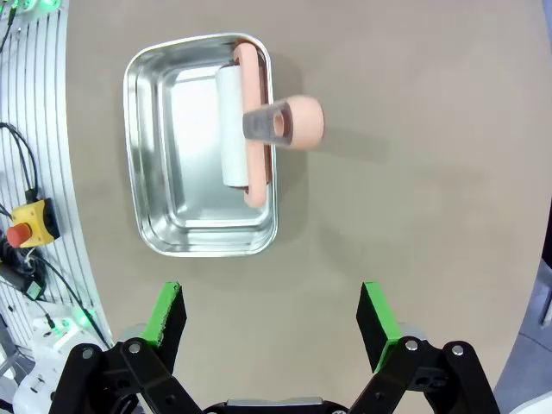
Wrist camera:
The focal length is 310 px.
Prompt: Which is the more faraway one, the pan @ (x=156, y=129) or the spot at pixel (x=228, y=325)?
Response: The spot at pixel (x=228, y=325)

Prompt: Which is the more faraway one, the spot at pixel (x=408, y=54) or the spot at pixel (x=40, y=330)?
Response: The spot at pixel (x=40, y=330)

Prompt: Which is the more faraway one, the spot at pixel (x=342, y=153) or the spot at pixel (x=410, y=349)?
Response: The spot at pixel (x=342, y=153)

